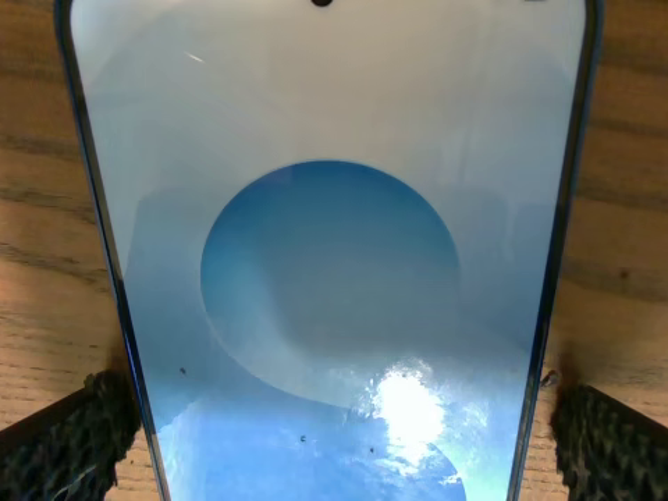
**how to center the jaws on the phone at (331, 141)? left or right, up or down, how much
Round it. Say it as you would aloud.**
Zero centimetres to the left, then six centimetres up

